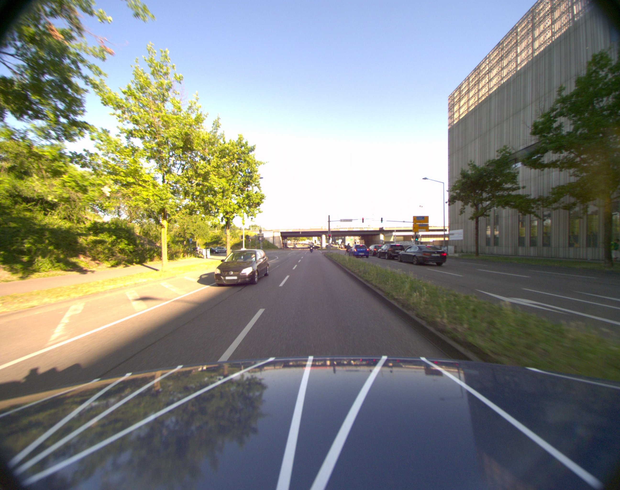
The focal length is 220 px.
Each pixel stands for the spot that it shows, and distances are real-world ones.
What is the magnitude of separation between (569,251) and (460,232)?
15.2m

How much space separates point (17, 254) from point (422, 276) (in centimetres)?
2153

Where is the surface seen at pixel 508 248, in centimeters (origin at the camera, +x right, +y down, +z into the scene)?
(2413, 13, 2662)

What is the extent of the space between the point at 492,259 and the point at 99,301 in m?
28.7

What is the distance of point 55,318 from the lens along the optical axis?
18.6ft

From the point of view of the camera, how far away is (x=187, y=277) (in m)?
12.7

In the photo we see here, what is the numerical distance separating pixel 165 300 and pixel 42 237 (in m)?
13.3

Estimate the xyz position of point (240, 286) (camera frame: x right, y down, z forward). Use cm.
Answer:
(-270, 150, 829)

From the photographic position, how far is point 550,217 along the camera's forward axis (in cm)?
2185

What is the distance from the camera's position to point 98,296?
25.2ft

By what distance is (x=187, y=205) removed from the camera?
49.6ft

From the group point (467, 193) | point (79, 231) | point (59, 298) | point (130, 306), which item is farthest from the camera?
point (467, 193)

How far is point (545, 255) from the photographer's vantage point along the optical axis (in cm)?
2238

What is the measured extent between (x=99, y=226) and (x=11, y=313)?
16041 millimetres

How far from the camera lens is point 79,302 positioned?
22.3 feet

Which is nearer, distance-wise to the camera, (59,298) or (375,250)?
(59,298)

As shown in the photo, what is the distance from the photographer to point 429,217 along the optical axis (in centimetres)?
3469

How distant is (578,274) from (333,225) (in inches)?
2547

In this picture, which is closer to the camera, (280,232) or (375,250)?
(375,250)

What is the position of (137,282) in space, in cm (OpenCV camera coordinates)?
(-817, 165, 1023)

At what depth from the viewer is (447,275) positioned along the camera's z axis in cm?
1111

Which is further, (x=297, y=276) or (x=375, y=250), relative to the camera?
(x=375, y=250)

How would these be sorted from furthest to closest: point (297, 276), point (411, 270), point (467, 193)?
1. point (467, 193)
2. point (411, 270)
3. point (297, 276)
